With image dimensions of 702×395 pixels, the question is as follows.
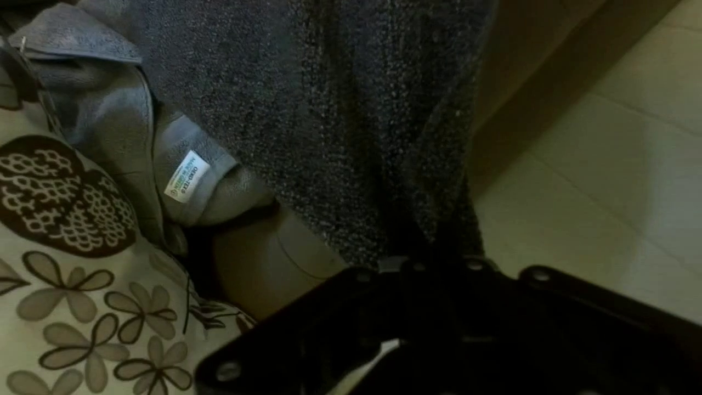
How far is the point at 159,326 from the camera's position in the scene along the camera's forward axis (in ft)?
1.050

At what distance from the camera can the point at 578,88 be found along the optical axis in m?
0.395

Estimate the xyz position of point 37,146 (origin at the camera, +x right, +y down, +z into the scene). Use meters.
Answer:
(-0.244, -0.042, 0.312)

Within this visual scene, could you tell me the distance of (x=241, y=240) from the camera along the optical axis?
1.486 ft

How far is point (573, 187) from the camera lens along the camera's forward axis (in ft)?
1.226

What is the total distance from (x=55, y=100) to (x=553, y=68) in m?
0.484

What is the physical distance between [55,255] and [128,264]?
0.052 metres

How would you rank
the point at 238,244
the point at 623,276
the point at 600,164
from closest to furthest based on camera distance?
the point at 623,276, the point at 600,164, the point at 238,244

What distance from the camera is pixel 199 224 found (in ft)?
1.391

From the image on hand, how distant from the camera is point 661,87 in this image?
0.355 meters

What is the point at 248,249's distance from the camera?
1.456 ft

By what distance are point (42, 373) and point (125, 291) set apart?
7.4 cm

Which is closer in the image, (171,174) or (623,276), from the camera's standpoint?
(623,276)

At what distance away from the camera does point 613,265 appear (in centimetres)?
31.7

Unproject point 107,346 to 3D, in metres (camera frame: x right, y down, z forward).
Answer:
(-0.173, 0.103, 0.284)

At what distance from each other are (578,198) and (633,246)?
6.5cm

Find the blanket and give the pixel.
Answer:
(329, 109)

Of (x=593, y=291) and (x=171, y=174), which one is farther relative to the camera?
(x=171, y=174)
